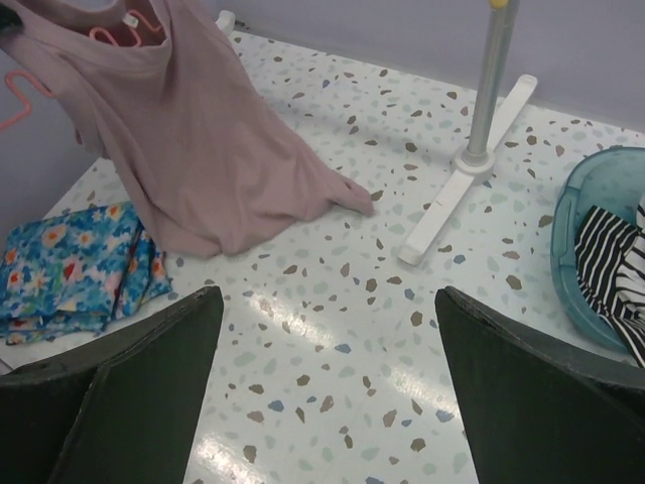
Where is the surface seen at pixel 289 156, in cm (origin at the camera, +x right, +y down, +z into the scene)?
(-5.9, -13.3, 57.7)

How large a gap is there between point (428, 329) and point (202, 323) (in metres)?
0.395

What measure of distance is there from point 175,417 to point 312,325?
1.312 feet

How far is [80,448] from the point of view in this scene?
6.7 cm

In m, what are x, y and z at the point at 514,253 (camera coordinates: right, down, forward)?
(0.237, 0.007, 0.508)

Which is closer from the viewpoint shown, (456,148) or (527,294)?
(527,294)

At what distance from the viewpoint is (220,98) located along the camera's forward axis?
53.6cm

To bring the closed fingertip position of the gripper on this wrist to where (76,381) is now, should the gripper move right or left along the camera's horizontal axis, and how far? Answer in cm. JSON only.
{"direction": "left", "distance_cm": 4.1}

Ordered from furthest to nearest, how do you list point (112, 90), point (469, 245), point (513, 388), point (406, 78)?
point (406, 78) → point (469, 245) → point (112, 90) → point (513, 388)

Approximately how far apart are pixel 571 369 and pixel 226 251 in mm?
521

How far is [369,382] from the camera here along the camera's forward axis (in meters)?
0.461

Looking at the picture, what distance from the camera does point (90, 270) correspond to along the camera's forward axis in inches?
21.34

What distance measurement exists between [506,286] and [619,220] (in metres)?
0.164

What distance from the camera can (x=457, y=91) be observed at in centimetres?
64.9

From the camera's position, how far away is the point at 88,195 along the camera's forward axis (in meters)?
0.658

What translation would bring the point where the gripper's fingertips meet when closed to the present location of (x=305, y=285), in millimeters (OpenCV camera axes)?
(-31, 32, 379)

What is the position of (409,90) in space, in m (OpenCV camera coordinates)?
(0.133, -0.265, 0.664)

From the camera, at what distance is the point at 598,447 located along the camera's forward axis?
0.061m

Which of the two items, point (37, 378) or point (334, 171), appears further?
point (334, 171)

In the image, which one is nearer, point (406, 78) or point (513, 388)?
point (513, 388)

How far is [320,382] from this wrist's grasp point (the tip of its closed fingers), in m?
0.349

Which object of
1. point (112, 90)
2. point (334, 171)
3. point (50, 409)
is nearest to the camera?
point (50, 409)

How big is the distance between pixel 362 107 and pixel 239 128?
218 mm

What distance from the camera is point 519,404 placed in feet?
0.276

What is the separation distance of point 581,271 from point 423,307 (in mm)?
189

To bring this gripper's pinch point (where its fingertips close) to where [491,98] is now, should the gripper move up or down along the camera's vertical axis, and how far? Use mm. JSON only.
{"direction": "up", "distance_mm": 190}

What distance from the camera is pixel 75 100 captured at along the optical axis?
0.383 metres
